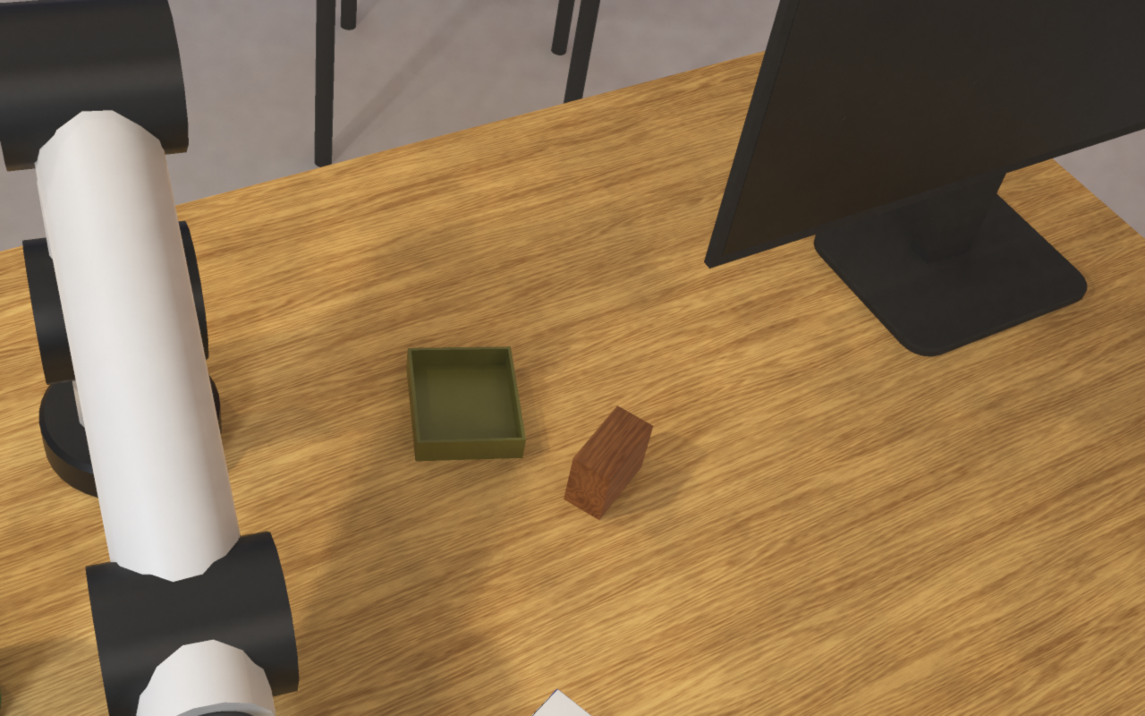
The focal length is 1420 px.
1. From the camera, how far is the block @ (x=607, y=462)?
[A] 492mm
[B] 2166mm
[C] 4548mm
[D] 1032mm
[D]
2. From the camera, how far is the monitor @ (x=923, y=132)?
[A] 1115mm
[B] 590mm
[A]
3. From the camera, how far is the tray @ (x=464, y=404)?
[A] 1112mm
[B] 532mm
[A]
4. From the camera, how far is the surface at (x=57, y=5)?
[A] 578mm
[B] 411mm
[C] 814mm
[D] 1145mm
[C]
